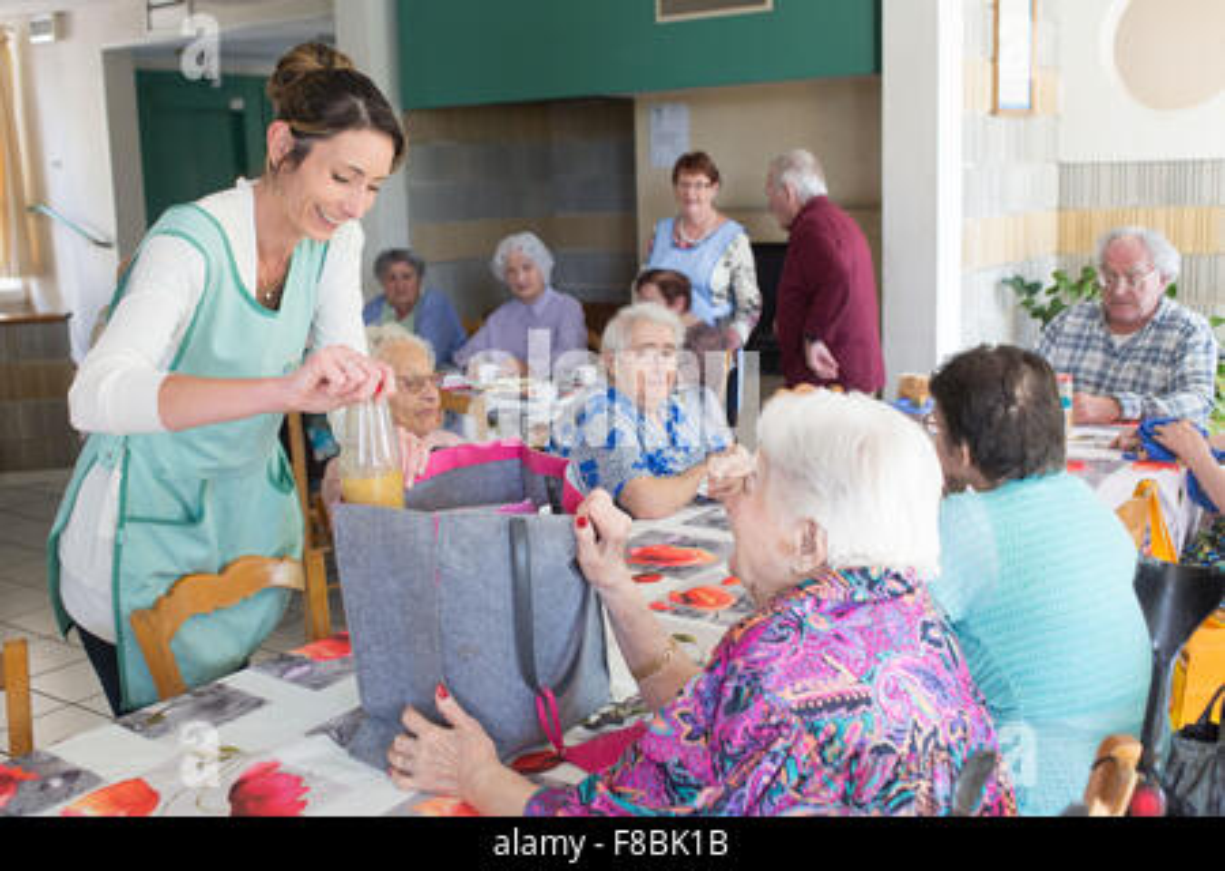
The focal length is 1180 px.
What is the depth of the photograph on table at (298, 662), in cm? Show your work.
Endpoints: (253, 668), (349, 640)
Real size ≈ 13.9 cm
Size in pixels = √((349 - 253)² + (668 - 640)²) = 100 px
Distance from the camera = focal length · real size / size in pixels = 1180 · 13.9 / 100 = 164.0 cm
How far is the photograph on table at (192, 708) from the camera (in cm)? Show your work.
Endpoints: (119, 723), (266, 702)
Real size ≈ 18.7 cm
Size in pixels = √((266 - 119)² + (723 - 702)²) = 148 px
Distance from the camera = focal length · real size / size in pixels = 1180 · 18.7 / 148 = 149.1 cm
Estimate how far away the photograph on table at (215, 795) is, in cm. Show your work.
Endpoints: (72, 800), (324, 800)
Real size ≈ 27.3 cm
Size in pixels = 324 - 72 = 252 px
Distance from the camera = focal length · real size / size in pixels = 1180 · 27.3 / 252 = 127.8 cm
